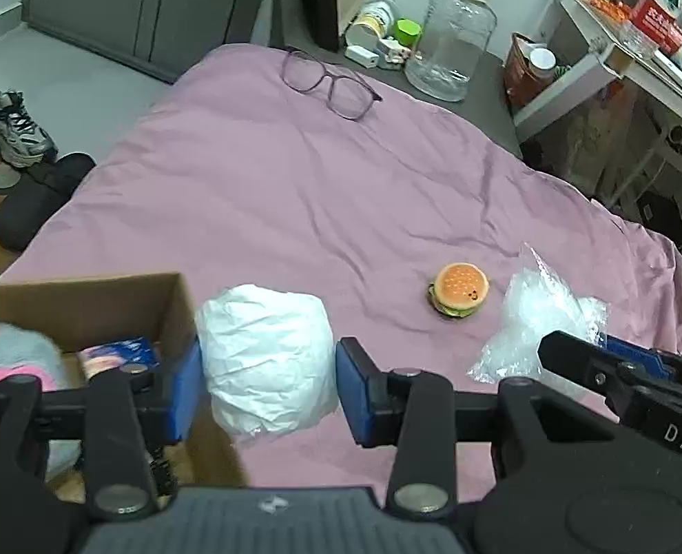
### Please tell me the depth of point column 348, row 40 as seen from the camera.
The z-distance from the camera to point column 348, row 40 is 0.848 m.

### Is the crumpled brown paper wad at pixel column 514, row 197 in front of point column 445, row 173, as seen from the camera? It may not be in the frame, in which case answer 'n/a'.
n/a

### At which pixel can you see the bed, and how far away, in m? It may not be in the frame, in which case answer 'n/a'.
column 277, row 194, 0.506 m

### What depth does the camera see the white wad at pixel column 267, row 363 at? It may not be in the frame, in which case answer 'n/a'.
The estimated depth of the white wad at pixel column 267, row 363 from the camera is 0.137 m.

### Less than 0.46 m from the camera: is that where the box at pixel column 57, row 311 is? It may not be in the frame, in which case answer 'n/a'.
yes

